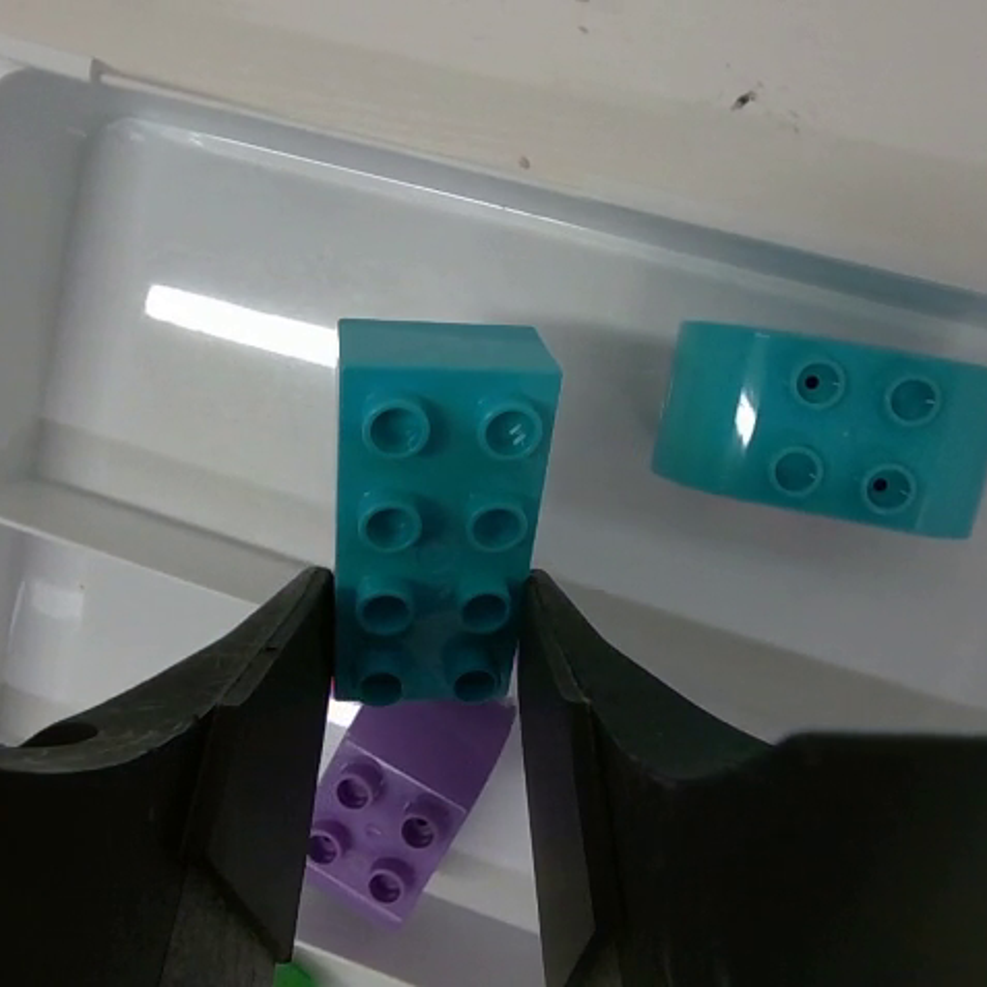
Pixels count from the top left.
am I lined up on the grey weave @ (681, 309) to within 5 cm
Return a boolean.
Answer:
Not in the image
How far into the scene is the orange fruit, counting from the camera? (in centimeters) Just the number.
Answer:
Can't see any orange fruit
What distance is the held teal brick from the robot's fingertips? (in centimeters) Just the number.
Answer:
3.1
